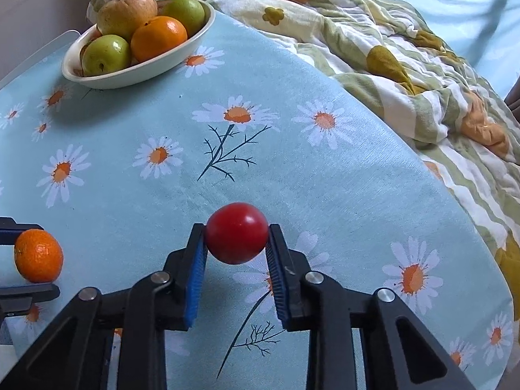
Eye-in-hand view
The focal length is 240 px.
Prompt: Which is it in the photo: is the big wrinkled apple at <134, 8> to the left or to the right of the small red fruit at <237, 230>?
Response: left

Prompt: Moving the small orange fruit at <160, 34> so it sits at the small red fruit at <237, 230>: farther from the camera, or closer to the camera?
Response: closer

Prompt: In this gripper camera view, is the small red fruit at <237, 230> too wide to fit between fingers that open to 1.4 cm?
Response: yes

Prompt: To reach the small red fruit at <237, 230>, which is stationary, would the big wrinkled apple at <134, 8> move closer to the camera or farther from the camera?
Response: closer

